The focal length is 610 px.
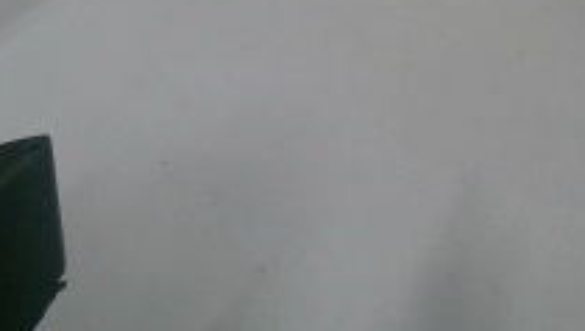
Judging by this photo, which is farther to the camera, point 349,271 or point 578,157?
point 578,157

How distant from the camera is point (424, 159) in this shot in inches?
6.76

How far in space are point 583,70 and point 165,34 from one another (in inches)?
5.52

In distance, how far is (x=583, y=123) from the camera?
0.188 metres

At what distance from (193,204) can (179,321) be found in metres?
0.030

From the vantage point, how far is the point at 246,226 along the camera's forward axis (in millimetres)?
153

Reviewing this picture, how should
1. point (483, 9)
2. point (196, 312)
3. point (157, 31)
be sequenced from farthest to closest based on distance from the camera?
point (483, 9)
point (157, 31)
point (196, 312)

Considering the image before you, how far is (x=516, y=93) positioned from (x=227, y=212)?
0.103m

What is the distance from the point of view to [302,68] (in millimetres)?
188

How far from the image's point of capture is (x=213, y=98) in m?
0.177

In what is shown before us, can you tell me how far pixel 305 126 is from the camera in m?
0.174

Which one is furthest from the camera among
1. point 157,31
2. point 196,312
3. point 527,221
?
point 157,31

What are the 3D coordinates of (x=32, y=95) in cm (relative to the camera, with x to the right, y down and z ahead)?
(-7.3, -2.0, 16.9)

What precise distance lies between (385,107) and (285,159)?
0.124 feet

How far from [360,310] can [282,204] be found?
1.31 inches

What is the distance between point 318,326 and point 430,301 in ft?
0.091

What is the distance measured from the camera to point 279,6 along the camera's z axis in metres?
0.205

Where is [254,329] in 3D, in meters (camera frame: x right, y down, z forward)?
(-0.008, 0.036, 0.137)

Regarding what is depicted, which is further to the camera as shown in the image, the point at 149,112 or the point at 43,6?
the point at 43,6

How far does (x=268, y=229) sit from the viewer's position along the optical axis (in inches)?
6.01

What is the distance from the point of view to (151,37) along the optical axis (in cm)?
18.9

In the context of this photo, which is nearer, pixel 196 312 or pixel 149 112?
pixel 196 312

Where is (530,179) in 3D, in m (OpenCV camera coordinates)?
(0.068, 0.004, 0.172)
